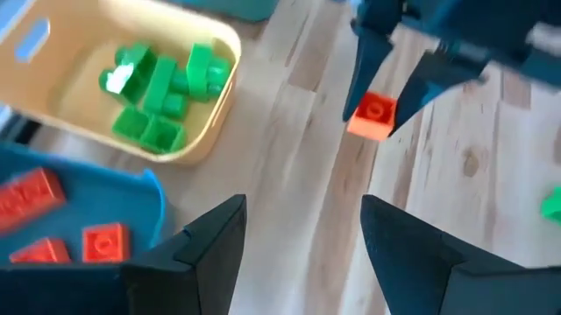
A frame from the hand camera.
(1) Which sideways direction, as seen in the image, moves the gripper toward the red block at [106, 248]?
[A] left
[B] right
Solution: A
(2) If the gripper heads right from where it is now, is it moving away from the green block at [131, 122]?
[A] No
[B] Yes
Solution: B
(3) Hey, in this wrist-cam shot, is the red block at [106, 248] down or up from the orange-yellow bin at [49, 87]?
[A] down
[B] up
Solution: A
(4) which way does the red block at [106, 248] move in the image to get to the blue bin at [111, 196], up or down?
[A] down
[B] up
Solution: B
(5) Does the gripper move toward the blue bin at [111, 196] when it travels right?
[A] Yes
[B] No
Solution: B
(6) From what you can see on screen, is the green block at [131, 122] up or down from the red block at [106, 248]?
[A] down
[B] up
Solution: B
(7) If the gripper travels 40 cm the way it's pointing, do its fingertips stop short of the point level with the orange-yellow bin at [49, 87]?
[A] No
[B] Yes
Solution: A
